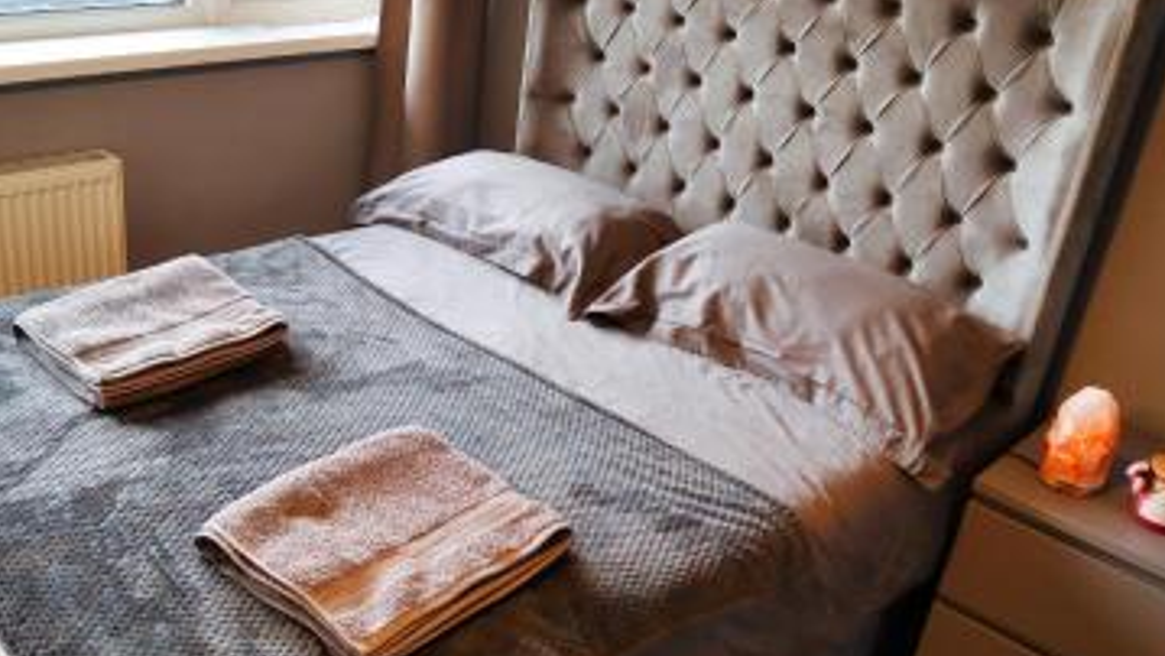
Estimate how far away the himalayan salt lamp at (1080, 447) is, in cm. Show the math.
Endpoints: (1099, 386), (1064, 492)
True size ≈ 17.6 cm
Size in pixels = √((1099 - 1064)² + (492 - 386)²) = 112 px
Focal length ≈ 1130 px
Distance from the camera = focal length × true size / size in pixels = 1130 × 17.6 / 112 = 177.6 cm
